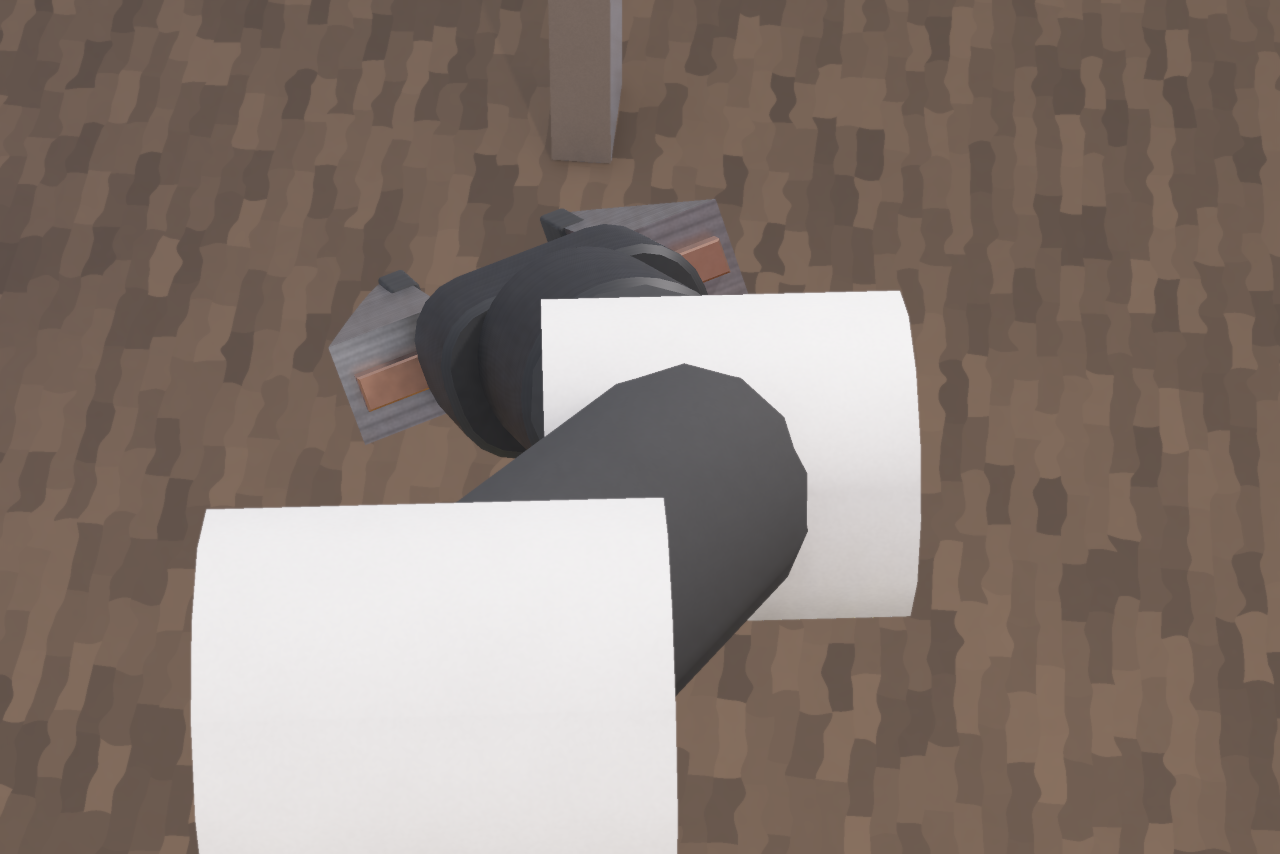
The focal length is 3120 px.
Distance from the spot at pixel column 106, row 758 to the spot at pixel column 636, row 709? I need it in m.
About 1.75 metres.
Distance from the spot at pixel column 989, row 241 to the spot at pixel column 361, row 691? I need it in m.
About 2.08 metres.
Distance from the spot at pixel column 410, row 843 to the spot at pixel column 1134, row 327? I need it in m.
About 2.02 metres.
Estimate depth: the spot at pixel column 989, row 241. I need it in m.
About 2.45 metres.
Which lies at a shorter distance from the camera: the spot at pixel column 926, row 517 or the spot at pixel column 410, row 843?
The spot at pixel column 410, row 843.
